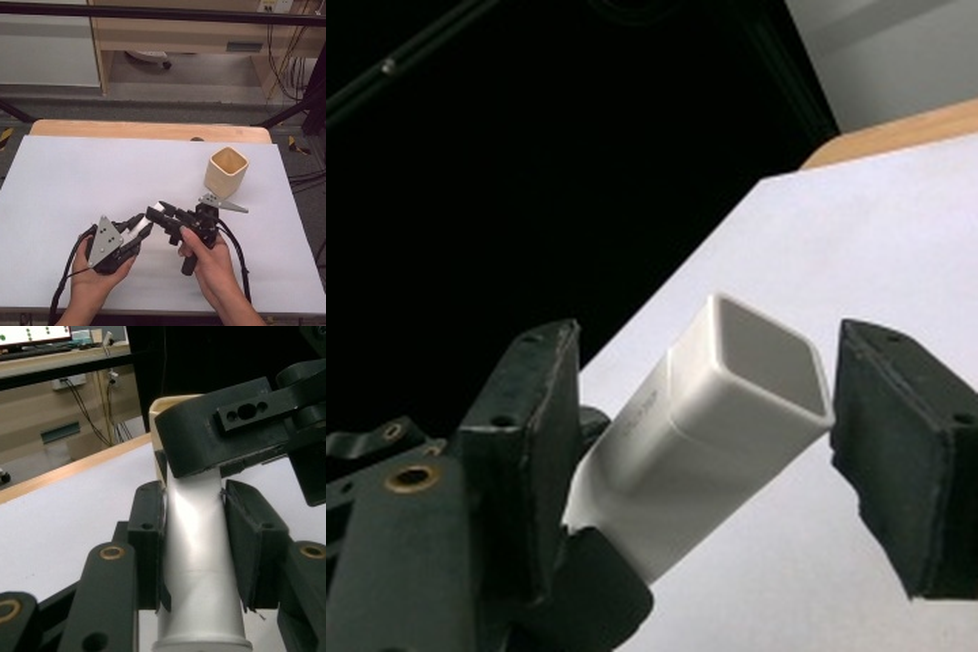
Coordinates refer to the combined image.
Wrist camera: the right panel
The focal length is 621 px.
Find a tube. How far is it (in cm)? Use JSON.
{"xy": [700, 425], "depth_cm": 9.1}
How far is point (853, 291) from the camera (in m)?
0.377
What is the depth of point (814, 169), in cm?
56.7
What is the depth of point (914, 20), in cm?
146.1
